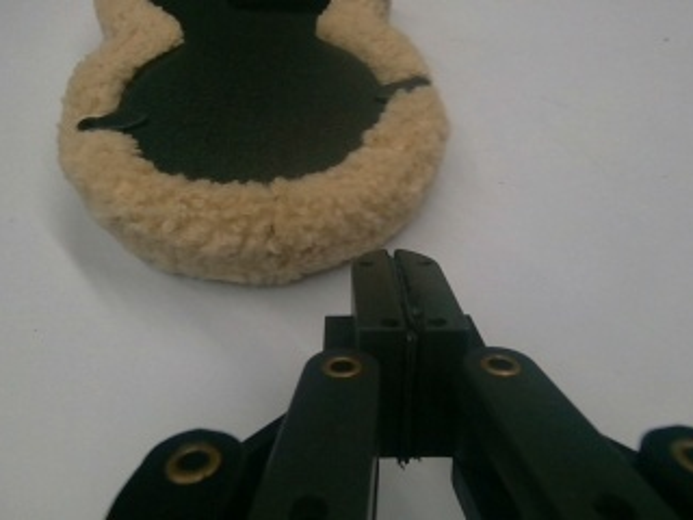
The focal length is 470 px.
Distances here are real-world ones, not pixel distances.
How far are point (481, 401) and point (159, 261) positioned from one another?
106 millimetres

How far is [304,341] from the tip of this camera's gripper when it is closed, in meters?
0.036

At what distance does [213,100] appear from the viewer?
0.518 feet

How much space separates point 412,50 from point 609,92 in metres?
0.105

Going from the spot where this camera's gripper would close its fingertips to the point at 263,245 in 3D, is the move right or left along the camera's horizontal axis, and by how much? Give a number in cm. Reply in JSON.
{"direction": "left", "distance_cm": 3.2}

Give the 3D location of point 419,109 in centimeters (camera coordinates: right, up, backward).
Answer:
(2.4, 4.9, -15.2)

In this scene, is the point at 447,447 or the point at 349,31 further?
the point at 349,31

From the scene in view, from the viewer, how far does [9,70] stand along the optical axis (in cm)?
20.5

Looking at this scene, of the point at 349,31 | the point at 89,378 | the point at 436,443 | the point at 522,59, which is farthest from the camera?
the point at 522,59

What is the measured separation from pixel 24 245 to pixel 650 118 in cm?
25.0

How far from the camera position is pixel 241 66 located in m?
0.171

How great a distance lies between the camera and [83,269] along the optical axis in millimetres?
148

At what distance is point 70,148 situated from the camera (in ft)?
0.463

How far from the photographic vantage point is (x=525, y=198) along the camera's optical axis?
17.2cm

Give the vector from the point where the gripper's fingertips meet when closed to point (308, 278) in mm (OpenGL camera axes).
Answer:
(-22, 1, -36)

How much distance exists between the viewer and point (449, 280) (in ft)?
0.492

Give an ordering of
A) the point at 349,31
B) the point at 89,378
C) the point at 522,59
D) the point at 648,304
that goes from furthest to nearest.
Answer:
the point at 522,59 → the point at 349,31 → the point at 648,304 → the point at 89,378

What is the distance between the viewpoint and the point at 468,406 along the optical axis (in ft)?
0.218

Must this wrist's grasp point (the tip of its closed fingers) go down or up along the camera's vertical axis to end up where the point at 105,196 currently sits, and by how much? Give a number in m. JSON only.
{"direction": "up", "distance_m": 0.024}

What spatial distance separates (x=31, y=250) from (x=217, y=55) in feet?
0.306

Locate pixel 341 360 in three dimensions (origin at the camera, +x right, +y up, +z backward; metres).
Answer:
(-0.001, -0.015, -0.071)

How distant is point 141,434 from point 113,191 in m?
0.065

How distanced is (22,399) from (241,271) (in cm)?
6.6

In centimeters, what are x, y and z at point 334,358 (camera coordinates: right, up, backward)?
(-0.2, -1.5, -7.1)

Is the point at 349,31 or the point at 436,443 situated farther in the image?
the point at 349,31

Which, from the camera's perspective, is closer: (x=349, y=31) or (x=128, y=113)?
(x=128, y=113)

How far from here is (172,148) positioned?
14.2cm
